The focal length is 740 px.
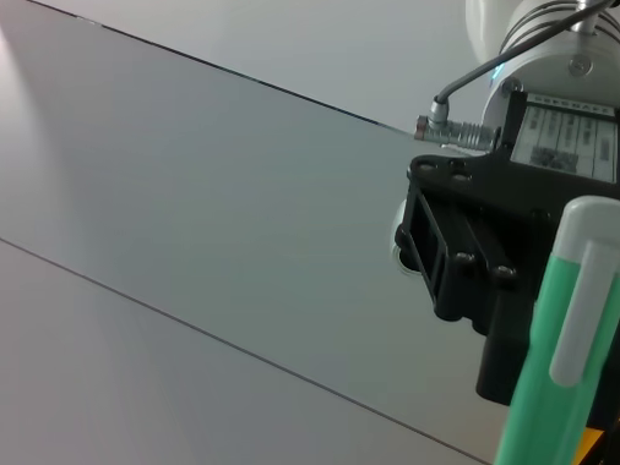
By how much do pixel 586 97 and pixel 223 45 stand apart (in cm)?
77.1

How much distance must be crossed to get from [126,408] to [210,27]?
566 mm

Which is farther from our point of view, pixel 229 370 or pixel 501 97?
pixel 229 370

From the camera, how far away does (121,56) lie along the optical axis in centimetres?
106.6

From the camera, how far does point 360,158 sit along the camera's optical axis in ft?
3.116

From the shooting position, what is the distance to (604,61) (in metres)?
0.339

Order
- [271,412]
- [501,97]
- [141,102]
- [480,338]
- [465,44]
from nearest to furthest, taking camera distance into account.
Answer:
1. [501,97]
2. [271,412]
3. [480,338]
4. [465,44]
5. [141,102]

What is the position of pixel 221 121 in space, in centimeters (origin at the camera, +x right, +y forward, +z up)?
(-11.6, 98.2, 14.5)

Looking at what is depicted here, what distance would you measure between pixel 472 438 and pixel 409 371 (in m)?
0.087

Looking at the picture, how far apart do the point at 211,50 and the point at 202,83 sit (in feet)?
0.174

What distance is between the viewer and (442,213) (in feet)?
0.711

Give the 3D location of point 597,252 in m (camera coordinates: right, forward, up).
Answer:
(0.061, 0.160, -0.004)

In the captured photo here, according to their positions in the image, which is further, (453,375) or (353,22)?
(353,22)

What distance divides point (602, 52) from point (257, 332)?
0.479 m

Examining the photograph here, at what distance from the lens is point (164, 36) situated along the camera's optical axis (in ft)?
3.536

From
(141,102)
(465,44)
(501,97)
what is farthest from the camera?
(141,102)

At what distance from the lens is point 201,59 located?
1.072m

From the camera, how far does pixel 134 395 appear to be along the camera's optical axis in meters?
0.689

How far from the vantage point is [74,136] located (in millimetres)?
940

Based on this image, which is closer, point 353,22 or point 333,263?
point 333,263

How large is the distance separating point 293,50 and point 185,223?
296 millimetres

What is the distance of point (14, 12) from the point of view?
112.6cm

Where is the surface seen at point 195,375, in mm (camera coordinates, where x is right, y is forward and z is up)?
(-109, 708, -137)
